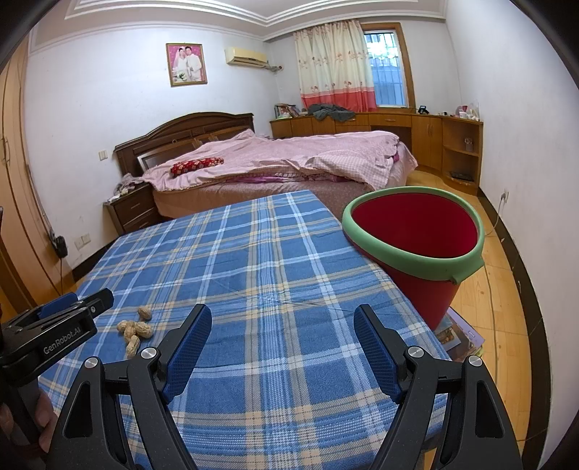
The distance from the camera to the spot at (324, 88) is 9.4 ft.
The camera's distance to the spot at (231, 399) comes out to 0.5 ft.
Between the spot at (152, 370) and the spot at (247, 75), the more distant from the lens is the spot at (247, 75).
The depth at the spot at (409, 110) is 8.0 ft.
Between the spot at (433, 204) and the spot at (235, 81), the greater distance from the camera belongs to the spot at (235, 81).
